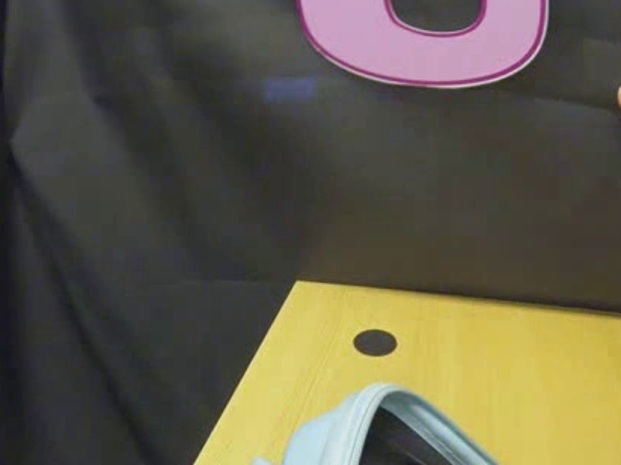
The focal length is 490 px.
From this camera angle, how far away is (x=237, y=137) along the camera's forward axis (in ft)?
1.974

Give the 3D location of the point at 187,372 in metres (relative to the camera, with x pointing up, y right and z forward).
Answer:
(-0.256, -0.202, 0.739)

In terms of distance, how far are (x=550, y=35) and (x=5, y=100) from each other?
26.87 inches

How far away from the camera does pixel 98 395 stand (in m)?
0.667

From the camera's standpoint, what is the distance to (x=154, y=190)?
0.652 metres

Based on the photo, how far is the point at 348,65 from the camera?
529 millimetres

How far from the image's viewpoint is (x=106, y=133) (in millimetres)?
608

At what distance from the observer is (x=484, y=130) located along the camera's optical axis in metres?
0.534

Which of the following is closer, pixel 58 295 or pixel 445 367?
pixel 445 367

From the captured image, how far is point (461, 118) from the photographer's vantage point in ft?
1.750

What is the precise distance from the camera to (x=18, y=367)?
1.880 feet

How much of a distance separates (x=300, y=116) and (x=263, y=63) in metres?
0.087

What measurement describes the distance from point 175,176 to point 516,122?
17.44 inches

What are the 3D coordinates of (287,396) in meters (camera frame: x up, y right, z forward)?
(-0.191, -0.024, 0.470)

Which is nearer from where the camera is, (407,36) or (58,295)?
(407,36)

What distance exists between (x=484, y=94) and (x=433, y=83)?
0.060 meters

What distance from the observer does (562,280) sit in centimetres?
60.4

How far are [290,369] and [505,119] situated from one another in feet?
1.348

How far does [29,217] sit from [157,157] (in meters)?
0.206

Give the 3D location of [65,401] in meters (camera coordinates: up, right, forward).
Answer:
(-0.277, -0.376, 0.625)

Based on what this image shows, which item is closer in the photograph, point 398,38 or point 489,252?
point 398,38
